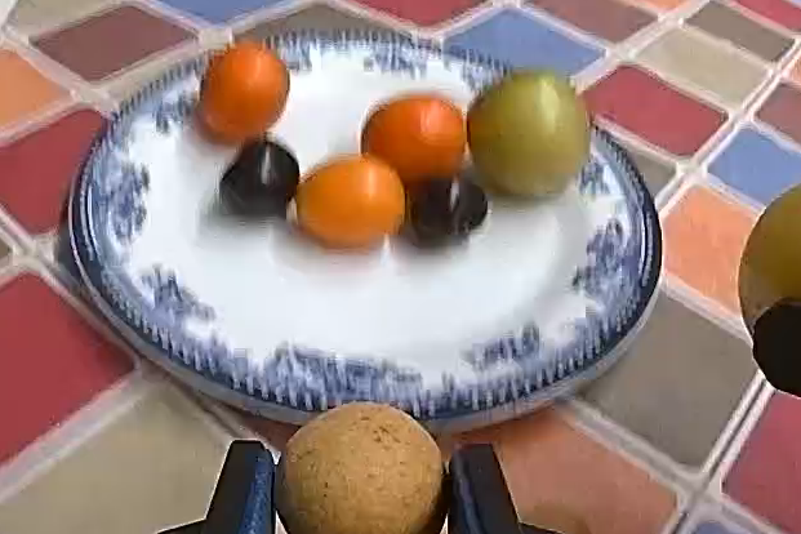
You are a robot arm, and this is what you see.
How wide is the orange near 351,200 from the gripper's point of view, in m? 0.037 m or so.
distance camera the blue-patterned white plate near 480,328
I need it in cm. 25.8 cm from the camera.
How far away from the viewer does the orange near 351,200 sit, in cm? The depth is 26.9 cm.
